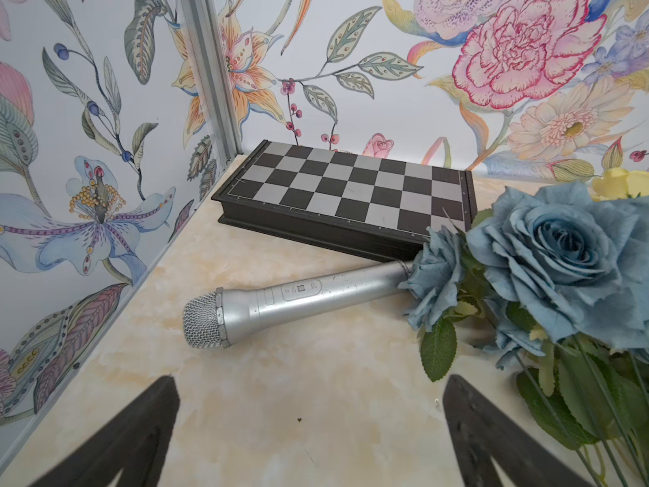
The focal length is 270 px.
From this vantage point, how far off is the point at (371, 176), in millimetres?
Roughly 373 millimetres.
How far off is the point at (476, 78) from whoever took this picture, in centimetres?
Roughly 39.4 centimetres.
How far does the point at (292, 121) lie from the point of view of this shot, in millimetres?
Roughly 482 millimetres.
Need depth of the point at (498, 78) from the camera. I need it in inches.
Roughly 15.3 inches.
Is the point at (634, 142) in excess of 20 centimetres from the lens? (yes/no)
Yes.
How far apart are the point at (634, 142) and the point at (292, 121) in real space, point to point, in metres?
Roughly 0.516 metres.
